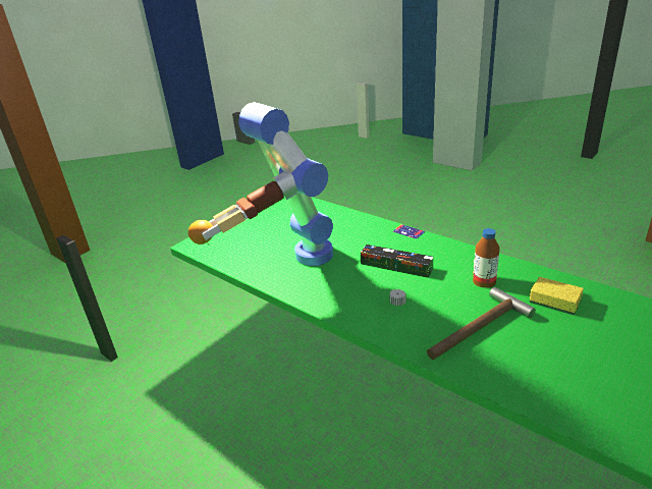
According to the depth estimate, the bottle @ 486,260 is 1.33 metres from the camera.
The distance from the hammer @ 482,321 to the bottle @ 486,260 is 0.17 metres.
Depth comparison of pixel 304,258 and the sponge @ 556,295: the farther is pixel 304,258.
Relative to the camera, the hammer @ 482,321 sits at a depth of 1.23 metres.
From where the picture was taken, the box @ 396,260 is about 1.44 metres away.
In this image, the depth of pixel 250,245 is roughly 1.64 metres.
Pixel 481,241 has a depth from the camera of 1.33 metres.
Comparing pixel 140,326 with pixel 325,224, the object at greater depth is pixel 140,326.
